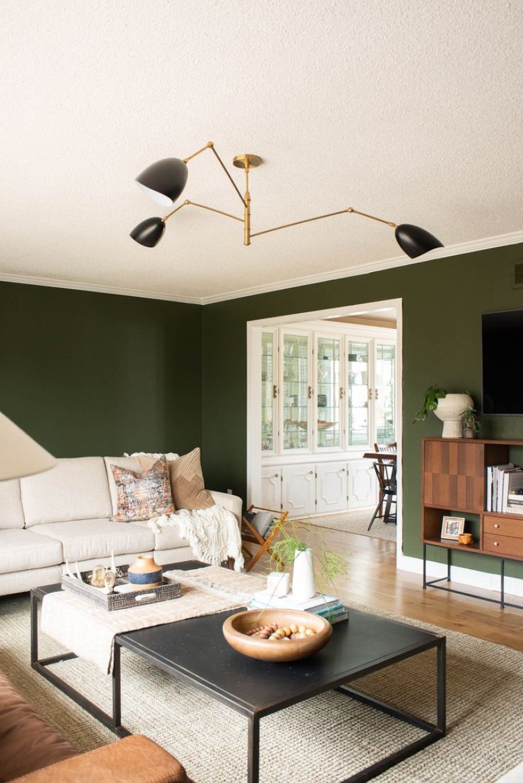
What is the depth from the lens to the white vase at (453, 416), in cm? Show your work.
Opposite edges: (453, 393), (453, 438)
True size across the line of sight ~ 31.7 cm
Apparent size = 438 - 393 = 45 px
Focal length ~ 650 px
Distance from the camera = focal length * true size / apparent size = 650 * 31.7 / 45 = 457.9 cm
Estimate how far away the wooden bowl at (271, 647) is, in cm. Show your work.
Opposite edges: (222, 633), (331, 633)
True size across the line of sight ~ 37.5 cm
Apparent size = 331 - 222 = 109 px
Distance from the camera = focal length * true size / apparent size = 650 * 37.5 / 109 = 223.6 cm
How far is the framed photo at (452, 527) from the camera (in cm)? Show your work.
Opposite edges: (454, 516), (452, 541)
True size across the line of sight ~ 17.5 cm
Apparent size = sqrt((454 - 452)**2 + (541 - 516)**2) = 25 px
Distance from the camera = focal length * true size / apparent size = 650 * 17.5 / 25 = 455.0 cm
